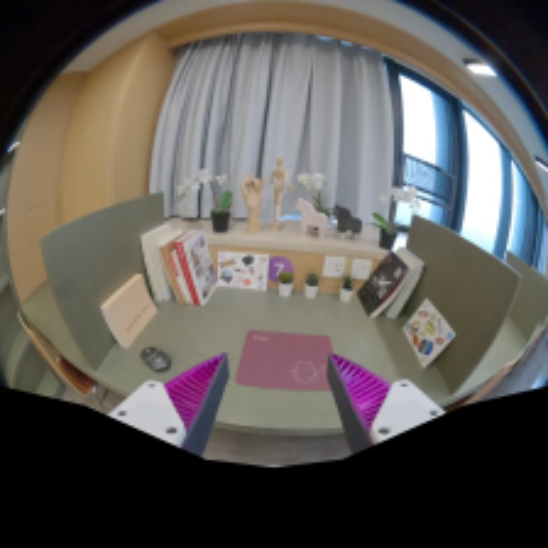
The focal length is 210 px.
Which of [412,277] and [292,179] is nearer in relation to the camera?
[412,277]

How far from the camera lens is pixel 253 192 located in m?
0.802

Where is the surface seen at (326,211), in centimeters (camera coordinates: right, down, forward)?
(26.0, -30.7, 101.7)

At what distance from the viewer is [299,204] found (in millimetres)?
869

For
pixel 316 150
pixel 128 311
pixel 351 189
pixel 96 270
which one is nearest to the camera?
pixel 96 270

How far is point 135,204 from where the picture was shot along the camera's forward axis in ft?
1.884

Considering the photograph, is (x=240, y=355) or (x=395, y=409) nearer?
(x=395, y=409)

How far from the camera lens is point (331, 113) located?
35.15 inches

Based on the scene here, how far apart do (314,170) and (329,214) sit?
0.284 m

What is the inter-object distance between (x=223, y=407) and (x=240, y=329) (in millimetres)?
286

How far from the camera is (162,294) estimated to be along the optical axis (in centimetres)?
74.4

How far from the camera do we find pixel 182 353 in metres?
0.546

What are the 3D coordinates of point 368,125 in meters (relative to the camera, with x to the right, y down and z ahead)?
(0.526, -0.826, 0.898)

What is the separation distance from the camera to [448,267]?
0.522 metres

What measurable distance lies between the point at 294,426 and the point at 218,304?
52.0 cm

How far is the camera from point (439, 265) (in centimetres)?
57.3

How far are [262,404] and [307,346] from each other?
0.788ft

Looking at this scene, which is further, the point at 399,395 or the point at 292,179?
the point at 292,179

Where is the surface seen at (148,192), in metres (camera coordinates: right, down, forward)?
(-0.755, -0.485, 1.049)

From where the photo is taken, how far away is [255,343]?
0.614m

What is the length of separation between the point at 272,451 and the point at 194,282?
0.922m

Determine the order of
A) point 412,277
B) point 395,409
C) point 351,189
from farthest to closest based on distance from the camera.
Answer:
point 351,189
point 412,277
point 395,409

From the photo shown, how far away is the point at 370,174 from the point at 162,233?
110.8 cm
